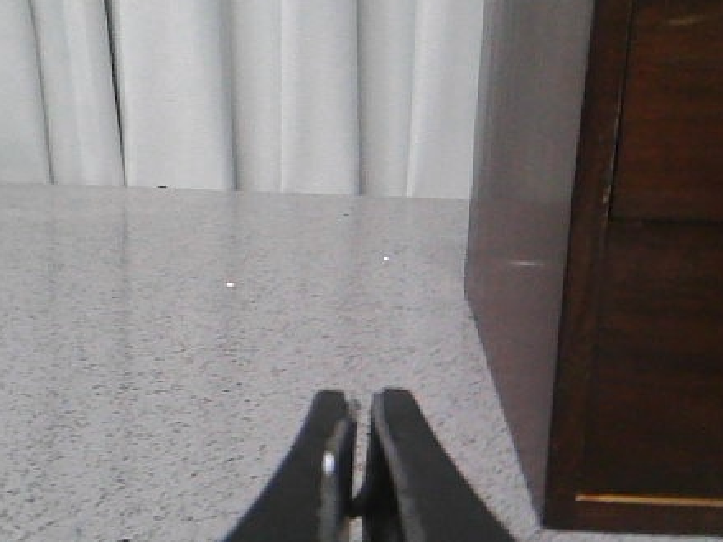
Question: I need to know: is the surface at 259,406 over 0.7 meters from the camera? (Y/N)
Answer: N

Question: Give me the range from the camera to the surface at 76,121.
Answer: 0.780 meters

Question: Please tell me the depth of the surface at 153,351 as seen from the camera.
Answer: 0.441 meters

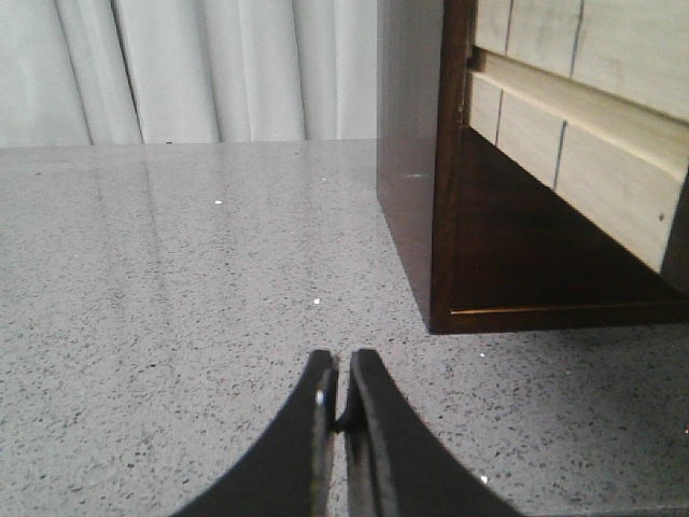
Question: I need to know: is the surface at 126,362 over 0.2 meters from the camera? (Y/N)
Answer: Y

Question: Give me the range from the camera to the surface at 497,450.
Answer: 0.218 meters

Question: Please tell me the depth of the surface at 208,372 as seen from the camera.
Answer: 0.271 meters

